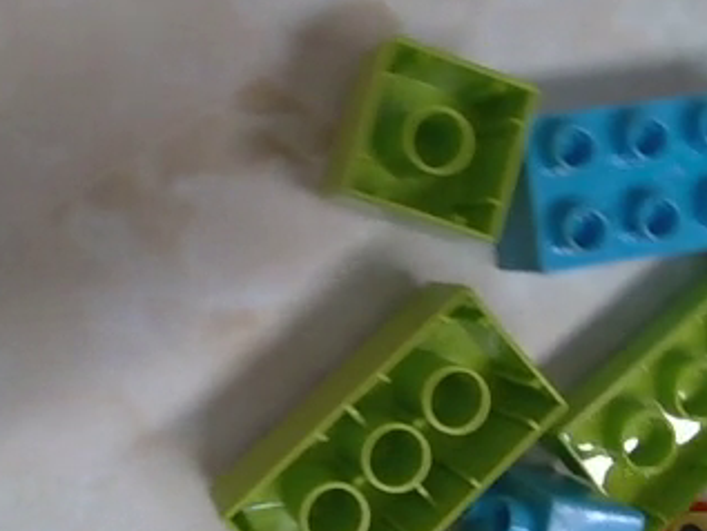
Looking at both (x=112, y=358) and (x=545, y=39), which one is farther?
(x=545, y=39)

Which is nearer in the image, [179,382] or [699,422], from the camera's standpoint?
[179,382]

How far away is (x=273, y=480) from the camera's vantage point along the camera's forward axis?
174 mm

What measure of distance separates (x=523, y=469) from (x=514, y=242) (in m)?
0.047

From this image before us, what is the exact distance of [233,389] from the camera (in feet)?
0.598

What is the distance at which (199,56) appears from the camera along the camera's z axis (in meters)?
0.178

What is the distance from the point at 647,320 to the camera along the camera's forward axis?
0.688 ft

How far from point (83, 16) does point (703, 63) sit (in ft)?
0.460

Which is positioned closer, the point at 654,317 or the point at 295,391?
the point at 295,391

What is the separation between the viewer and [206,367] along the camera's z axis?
180mm

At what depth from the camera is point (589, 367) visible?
206 mm

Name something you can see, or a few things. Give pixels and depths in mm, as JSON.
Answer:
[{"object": "long lime green brick", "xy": [393, 454], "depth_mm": 178}, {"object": "small lime green brick", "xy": [433, 139], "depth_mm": 178}, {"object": "flat light blue brick", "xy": [663, 175], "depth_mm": 187}]

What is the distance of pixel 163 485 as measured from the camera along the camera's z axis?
178 mm

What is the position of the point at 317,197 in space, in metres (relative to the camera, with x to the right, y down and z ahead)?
(-0.008, -0.014, 0.186)

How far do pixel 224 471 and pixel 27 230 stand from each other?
0.210 ft

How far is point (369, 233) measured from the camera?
0.190 metres

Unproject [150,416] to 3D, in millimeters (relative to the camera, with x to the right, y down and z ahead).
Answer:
(-42, 31, 177)

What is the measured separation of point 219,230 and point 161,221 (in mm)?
12
